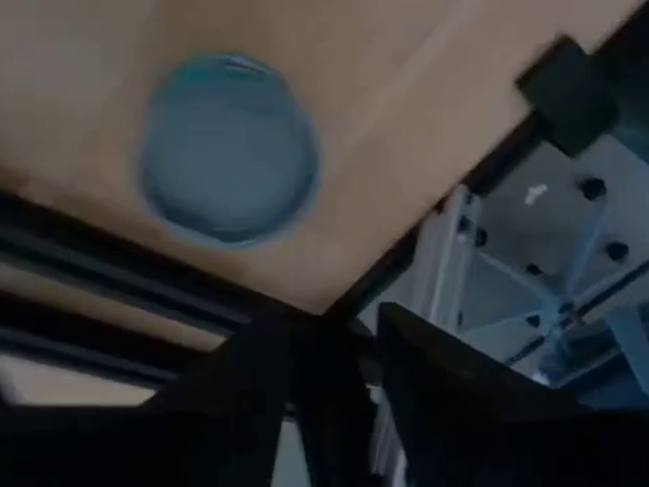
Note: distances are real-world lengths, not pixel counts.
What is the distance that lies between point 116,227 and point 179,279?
0.132ft

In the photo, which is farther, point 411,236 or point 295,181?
point 411,236

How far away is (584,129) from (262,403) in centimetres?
22.3

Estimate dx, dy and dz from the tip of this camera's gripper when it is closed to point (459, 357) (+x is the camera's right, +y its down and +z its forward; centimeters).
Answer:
(1.9, -0.1, -3.5)

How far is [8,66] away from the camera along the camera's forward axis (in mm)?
151

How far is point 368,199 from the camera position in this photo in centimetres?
23.4

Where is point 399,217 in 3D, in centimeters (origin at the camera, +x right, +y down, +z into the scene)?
(4.1, -1.4, 24.4)

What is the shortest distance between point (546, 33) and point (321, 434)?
207mm

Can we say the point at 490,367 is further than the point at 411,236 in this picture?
No

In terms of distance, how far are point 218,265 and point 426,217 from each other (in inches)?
4.53

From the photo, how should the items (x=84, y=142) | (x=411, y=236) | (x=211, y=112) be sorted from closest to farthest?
(x=211, y=112) → (x=84, y=142) → (x=411, y=236)

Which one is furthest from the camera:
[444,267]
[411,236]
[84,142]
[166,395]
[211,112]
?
[411,236]

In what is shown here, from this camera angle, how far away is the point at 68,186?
185 mm

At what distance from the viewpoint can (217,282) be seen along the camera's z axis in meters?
0.24

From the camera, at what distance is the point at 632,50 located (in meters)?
0.20

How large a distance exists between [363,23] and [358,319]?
0.15 meters

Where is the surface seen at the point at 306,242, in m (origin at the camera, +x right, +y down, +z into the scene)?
(-0.010, 0.000, 0.243)

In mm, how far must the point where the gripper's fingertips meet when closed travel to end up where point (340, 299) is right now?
163

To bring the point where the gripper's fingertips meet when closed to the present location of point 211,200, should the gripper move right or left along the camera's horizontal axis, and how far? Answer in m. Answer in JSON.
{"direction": "left", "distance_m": 0.048}

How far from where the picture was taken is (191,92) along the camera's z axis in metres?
0.15

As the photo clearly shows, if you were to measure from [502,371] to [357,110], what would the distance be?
0.15 meters

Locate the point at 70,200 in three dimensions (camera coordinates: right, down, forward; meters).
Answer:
(-0.114, -0.019, 0.190)

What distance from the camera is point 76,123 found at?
17.0 cm

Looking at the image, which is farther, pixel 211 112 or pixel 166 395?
pixel 211 112

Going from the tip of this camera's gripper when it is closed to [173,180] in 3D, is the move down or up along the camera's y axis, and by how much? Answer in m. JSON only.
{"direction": "up", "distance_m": 0.044}

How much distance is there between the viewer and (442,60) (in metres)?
0.19

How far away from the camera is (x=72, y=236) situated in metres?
0.19
